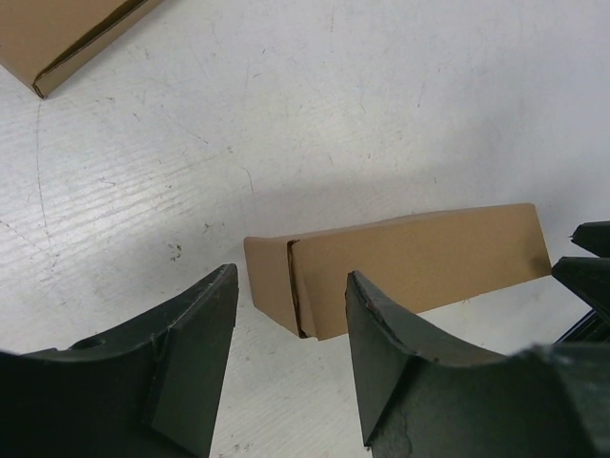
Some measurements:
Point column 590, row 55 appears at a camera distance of 42.2 cm.
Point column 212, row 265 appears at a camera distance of 26.4 cm.
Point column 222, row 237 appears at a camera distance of 26.6 cm.
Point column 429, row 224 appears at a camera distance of 21.5 cm.
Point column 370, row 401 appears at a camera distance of 9.3 cm.
